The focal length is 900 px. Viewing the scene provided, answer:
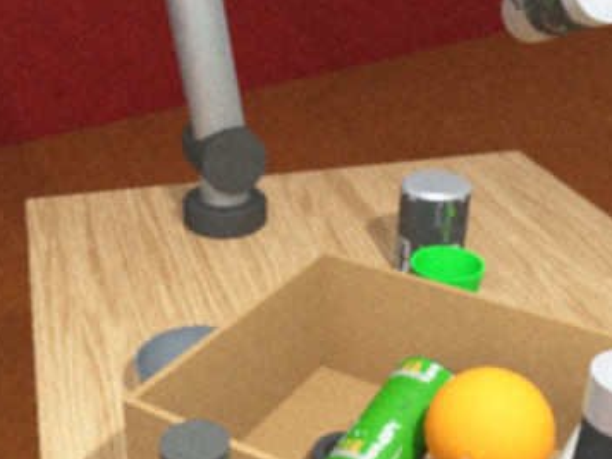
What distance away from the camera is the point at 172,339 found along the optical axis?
82.8cm

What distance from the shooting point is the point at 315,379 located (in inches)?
31.77

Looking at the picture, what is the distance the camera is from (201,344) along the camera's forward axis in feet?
2.109

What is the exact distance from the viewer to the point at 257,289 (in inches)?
37.80

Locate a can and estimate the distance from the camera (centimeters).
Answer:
[389,434], 58.6 centimeters

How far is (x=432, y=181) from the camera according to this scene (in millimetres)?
951

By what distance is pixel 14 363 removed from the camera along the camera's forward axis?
210.4 cm

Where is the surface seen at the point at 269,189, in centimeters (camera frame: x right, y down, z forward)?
(-4.9, -5.2, 120.4)

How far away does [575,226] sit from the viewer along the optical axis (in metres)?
1.116

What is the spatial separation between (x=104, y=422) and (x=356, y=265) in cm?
25.2

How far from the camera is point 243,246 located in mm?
1052

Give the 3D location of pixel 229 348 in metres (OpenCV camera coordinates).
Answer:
(-0.058, 0.090, 0.673)
